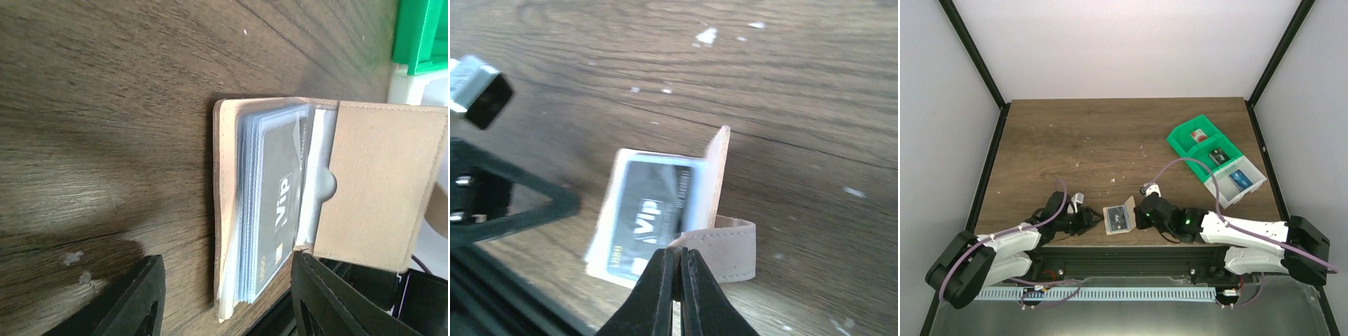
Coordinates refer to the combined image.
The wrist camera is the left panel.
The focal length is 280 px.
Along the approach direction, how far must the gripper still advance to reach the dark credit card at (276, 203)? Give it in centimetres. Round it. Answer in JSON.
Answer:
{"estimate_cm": 4}
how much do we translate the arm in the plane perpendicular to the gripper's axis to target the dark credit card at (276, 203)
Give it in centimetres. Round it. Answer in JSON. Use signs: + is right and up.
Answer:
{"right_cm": 2, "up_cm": 0}
